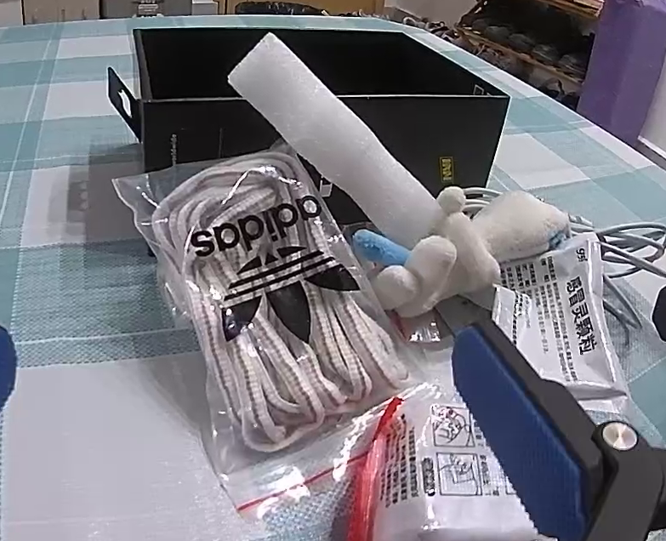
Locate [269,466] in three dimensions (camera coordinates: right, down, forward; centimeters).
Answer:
(-1.7, 6.2, 15.5)

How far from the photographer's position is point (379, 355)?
0.17 m

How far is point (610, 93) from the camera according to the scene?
1275 mm

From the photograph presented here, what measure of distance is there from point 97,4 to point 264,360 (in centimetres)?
191.7

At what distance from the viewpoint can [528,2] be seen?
164.6 cm

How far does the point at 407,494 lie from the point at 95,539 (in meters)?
0.09

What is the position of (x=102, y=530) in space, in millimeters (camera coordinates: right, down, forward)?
(-60, 78, 126)

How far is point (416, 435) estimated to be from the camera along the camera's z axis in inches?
5.73

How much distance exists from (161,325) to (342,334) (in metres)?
0.07

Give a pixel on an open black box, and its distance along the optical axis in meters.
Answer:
(452, 134), 0.240 meters

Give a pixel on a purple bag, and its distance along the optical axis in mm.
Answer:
(627, 59), 1186 mm

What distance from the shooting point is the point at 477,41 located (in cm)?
175.7

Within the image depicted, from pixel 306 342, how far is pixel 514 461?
0.08 metres

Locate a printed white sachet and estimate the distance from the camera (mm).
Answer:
(563,314), 194 mm

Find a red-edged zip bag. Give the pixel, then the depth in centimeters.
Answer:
(435, 492), 12.8 centimeters

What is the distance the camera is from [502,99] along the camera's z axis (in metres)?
0.24

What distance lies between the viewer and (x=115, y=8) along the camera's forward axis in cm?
161.1

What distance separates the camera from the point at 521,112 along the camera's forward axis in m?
0.45

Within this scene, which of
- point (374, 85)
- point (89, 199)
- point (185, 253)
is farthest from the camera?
point (374, 85)

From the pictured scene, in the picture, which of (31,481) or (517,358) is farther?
(31,481)

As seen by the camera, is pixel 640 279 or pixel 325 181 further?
pixel 640 279
